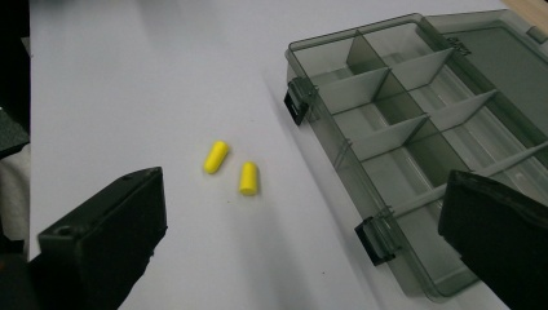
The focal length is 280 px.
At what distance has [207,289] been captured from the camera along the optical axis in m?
0.175

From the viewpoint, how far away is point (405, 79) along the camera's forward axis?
0.780 ft

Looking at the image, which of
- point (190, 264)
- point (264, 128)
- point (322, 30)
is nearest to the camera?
point (190, 264)

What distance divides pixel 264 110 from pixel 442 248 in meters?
0.168

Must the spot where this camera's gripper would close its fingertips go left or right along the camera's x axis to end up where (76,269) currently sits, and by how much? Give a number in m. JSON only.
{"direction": "left", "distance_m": 0.047}

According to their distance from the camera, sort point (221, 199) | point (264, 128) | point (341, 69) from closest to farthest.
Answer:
point (221, 199)
point (264, 128)
point (341, 69)

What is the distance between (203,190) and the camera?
8.13 inches

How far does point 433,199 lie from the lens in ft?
0.651

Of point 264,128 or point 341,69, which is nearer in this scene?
point 264,128

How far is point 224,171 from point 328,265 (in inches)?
3.94

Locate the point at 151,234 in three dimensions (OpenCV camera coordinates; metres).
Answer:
(-0.035, 0.023, 0.080)

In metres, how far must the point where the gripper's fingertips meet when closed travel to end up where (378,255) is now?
0.094

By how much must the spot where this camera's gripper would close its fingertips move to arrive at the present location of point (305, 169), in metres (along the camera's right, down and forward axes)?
(0.016, 0.005, 0.104)

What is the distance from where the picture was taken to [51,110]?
9.44 inches

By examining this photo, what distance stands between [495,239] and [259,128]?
18.2 cm

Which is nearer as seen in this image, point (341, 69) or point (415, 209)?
point (415, 209)

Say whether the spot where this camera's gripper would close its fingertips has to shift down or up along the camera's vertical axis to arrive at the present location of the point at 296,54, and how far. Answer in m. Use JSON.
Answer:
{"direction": "up", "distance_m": 0.089}

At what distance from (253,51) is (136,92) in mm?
117

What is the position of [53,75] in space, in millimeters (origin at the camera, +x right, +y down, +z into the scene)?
(-204, -74, 259)

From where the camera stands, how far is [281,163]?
0.219 m

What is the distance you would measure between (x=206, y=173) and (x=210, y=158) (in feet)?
0.043

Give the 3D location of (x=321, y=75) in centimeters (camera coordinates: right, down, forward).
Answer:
(4.4, -7.4, 26.2)

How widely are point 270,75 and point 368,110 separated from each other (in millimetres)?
95

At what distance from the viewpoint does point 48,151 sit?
0.221m

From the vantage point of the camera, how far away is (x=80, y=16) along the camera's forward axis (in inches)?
11.85

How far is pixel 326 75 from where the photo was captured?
0.262 metres
